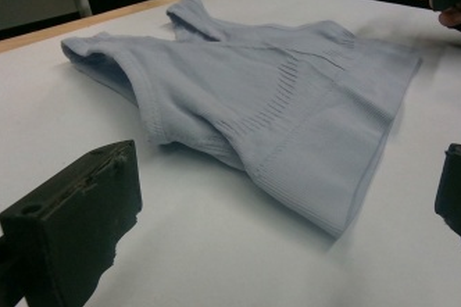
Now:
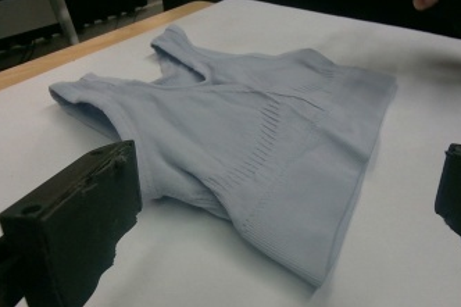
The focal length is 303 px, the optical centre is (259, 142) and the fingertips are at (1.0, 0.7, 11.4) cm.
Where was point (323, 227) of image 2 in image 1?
[343, 181]
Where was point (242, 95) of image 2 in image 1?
[259, 51]
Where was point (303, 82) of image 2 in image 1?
[323, 49]
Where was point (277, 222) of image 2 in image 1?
[293, 170]
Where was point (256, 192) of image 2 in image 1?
[271, 140]
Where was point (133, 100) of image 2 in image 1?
[146, 49]
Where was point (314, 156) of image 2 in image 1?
[334, 113]
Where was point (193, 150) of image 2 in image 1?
[206, 97]
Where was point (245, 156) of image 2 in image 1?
[260, 107]
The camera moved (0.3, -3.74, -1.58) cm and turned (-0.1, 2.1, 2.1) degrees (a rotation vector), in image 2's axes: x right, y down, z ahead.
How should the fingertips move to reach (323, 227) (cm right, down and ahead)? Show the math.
Match in image 1: (343, 181)
Lens distortion: small
Corrected for the turn = (343, 181) rotated by (0.1, -2.1, -2.1) degrees = (332, 177)
Shift in y = 177 - 227 = -50 px
Pixels from centre = 177 - 142 = 35 px
Depth = (focal length × move down - pixels from centre × move ahead) / shift = (303 × (-3.74) - 35 × (-1.58)) / (-50) = (-1133.22 - (-55.3)) / (-50) = -1077.92 / (-50) = 21.6 cm
Right of the camera = (x - centre x) × depth / focal length = (323 - 259) × 21.6 / 303 = 4.6 cm
Down from the camera = (y - centre y) × depth / focal length = (227 - 142) × 21.6 / 303 = 6.1 cm
Offset = (right, down, depth) - fingertips = (4.6, 6.1, 21.6) - (1.0, 0.7, 11.4) = (3.6, 5.4, 10.2) cm
Would closing now pinch that exact spot? no
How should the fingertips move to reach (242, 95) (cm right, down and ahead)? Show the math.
Match in image 1: (259, 51)
Lens distortion: small
Corrected for the turn = (259, 51) rotated by (0.1, -2.1, -2.1) degrees = (245, 51)
Shift in y = 51 - 95 = -44 px
Pixels from centre = 51 - 142 = -91 px
Depth = (focal length × move down - pixels from centre × move ahead) / shift = (303 × (-3.74) - (-91) × (-1.58)) / (-44) = (-1133.22 - 143.78) / (-44) = -1277 / (-44) = 29.0 cm
Right of the camera = (x - centre x) × depth / focal length = (242 - 259) × 29.0 / 303 = -1.6 cm
Down from the camera = (y - centre y) × depth / focal length = (95 - 142) × 29.0 / 303 = -4.5 cm
Offset = (right, down, depth) - fingertips = (-1.6, -4.5, 29.0) - (1.0, 0.7, 11.4) = (-2.6, -5.2, 17.6) cm
Would closing now pinch that exact spot? no
